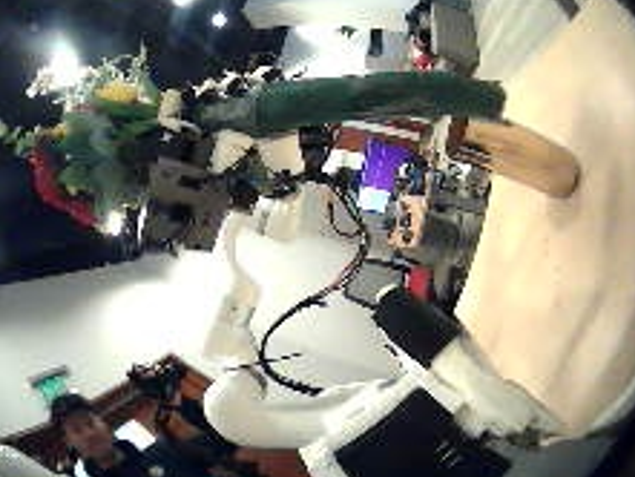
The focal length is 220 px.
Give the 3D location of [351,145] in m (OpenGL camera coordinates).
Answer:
(0.637, 1.620, -3.617)

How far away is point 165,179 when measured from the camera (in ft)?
0.416

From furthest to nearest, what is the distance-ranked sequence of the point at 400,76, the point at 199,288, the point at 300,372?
the point at 199,288, the point at 300,372, the point at 400,76

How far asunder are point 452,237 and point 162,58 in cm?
420.7

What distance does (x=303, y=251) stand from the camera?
2.636 meters

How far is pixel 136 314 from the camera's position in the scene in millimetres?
1683

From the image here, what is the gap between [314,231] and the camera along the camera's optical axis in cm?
277.9

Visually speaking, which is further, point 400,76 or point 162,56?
point 162,56

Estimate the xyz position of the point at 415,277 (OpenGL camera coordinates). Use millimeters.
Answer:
(763, -312, -1653)

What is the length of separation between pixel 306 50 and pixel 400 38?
1.782m

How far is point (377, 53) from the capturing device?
8.510ft

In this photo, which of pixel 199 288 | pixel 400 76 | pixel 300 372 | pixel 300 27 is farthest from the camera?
pixel 300 27

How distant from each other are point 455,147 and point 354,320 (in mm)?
2008

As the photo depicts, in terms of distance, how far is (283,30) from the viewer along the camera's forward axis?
10.007ft

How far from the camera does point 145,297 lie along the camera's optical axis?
193.2cm

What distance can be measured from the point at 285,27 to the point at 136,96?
191.85 inches

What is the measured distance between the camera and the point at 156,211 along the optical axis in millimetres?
129

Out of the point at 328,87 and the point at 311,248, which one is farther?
the point at 311,248

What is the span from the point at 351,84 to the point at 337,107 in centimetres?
1.9

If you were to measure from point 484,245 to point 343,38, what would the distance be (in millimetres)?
4305

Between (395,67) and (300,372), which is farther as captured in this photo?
(395,67)

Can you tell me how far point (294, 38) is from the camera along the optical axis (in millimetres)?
3131

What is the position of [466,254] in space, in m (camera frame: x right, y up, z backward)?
(1.369, -0.175, -1.812)
